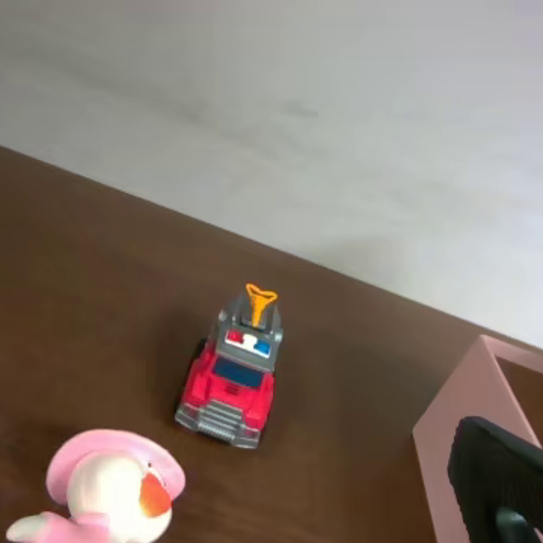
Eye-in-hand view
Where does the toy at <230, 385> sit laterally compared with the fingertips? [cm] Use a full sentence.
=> Compared with the fingertips, the toy at <230, 385> sits off to the side by 0.5 centimeters right.
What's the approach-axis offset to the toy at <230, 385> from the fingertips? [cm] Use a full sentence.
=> In the pointing direction, the distance still to close between the jaws and the toy at <230, 385> is 17.8 centimeters.
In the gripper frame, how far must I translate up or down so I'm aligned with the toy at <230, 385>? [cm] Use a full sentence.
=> The up/down offset of the toy at <230, 385> from the tool axis, in the gripper's frame, is 13.0 centimeters down.
